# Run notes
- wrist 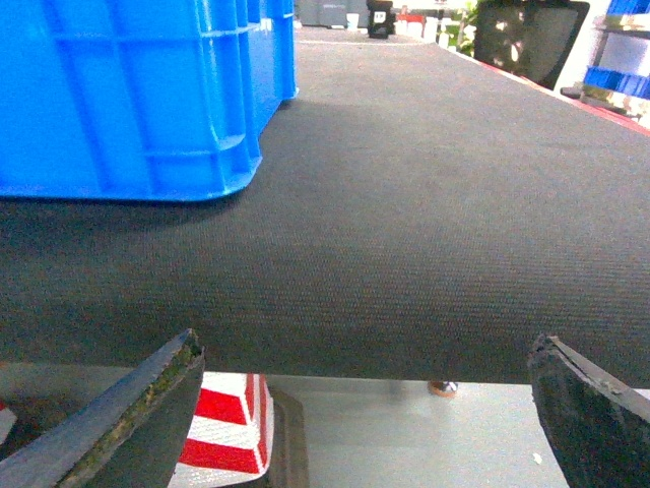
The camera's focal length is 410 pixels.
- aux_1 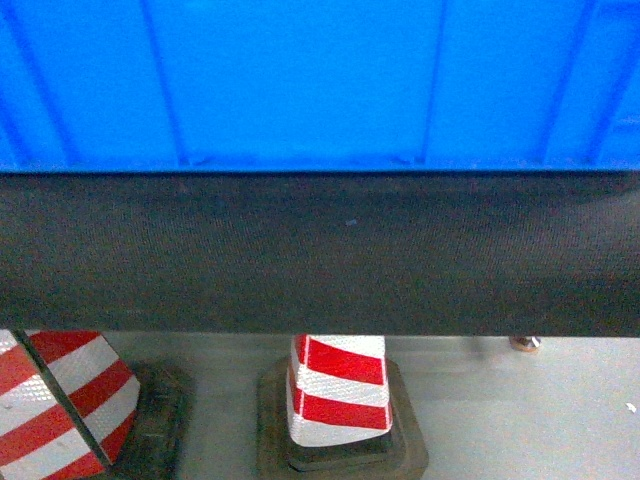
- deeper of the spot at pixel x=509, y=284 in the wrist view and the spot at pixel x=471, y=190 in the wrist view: the spot at pixel x=471, y=190 in the wrist view
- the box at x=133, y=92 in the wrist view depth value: 19 cm
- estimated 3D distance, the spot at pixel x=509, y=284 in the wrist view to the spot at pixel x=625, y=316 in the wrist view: 5 cm
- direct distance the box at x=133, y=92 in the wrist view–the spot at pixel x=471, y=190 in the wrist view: 20 cm
